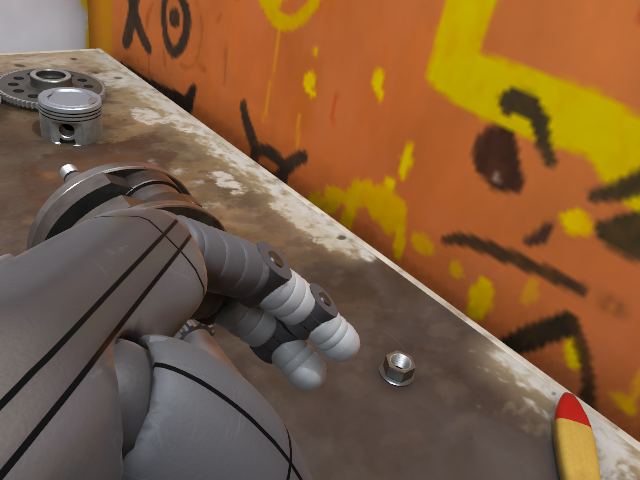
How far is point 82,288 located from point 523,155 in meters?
0.356

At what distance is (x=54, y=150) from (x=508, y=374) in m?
0.433

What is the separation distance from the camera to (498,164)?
15.74 inches

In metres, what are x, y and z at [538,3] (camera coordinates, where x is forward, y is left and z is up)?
(0.351, -0.134, 0.145)

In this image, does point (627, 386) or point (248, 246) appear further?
point (627, 386)

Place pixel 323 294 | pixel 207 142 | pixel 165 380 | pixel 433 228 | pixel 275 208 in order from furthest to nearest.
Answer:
pixel 207 142
pixel 275 208
pixel 433 228
pixel 323 294
pixel 165 380

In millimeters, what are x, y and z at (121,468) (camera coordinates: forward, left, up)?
(69, 24, -27)

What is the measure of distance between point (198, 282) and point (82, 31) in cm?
86.3

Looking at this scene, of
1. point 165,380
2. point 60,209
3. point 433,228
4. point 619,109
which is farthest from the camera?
point 433,228

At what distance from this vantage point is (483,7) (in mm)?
378

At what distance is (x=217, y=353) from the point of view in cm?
27.4

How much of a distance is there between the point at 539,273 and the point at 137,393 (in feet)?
1.212

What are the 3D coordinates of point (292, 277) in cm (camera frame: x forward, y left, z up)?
(15.5, 0.7, -1.0)

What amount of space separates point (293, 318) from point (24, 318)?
0.318 feet

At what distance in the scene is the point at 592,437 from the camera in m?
0.336

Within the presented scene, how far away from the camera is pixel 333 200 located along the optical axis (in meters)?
0.538

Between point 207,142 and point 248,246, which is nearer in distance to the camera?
point 248,246

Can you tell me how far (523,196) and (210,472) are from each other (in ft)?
1.175

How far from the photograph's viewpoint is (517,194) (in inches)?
15.54

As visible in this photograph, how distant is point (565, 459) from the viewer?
32.0 cm

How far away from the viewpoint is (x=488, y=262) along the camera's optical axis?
42.7 centimetres

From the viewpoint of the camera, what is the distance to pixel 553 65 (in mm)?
354

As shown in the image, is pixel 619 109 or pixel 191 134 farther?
pixel 191 134
